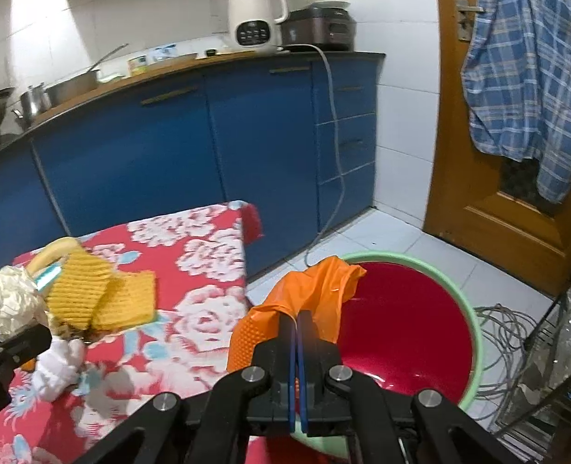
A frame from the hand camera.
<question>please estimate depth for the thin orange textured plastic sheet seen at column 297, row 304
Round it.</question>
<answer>12 cm</answer>
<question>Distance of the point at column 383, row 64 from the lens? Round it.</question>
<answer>101 cm</answer>
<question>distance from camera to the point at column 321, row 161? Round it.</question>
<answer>106 cm</answer>
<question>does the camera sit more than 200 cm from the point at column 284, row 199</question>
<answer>no</answer>
